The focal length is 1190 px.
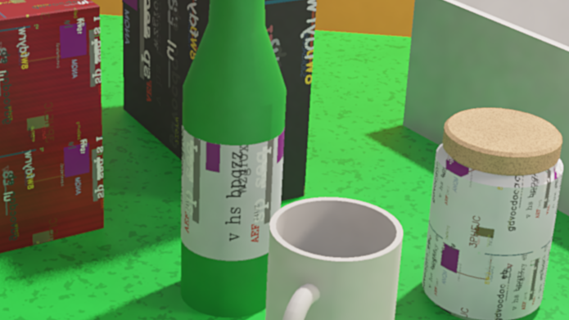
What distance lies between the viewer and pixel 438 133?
970 mm

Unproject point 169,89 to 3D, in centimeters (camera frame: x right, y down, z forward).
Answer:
(-8.8, -5.4, 91.5)

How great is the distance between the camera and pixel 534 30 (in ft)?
3.439

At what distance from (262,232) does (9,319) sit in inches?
6.28

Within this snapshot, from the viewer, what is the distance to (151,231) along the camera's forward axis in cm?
81.8

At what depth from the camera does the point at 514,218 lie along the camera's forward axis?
69.4 centimetres

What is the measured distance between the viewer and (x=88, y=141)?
78.4 centimetres

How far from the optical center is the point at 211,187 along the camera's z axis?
688 mm

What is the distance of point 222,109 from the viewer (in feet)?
2.185

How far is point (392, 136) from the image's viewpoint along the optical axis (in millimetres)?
984

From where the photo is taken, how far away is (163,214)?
2.760ft

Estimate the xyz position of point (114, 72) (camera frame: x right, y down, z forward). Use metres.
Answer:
(-0.155, -0.080, 1.085)

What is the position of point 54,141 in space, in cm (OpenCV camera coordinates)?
(-14.9, -1.2, 77.0)

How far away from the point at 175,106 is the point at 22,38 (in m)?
0.201
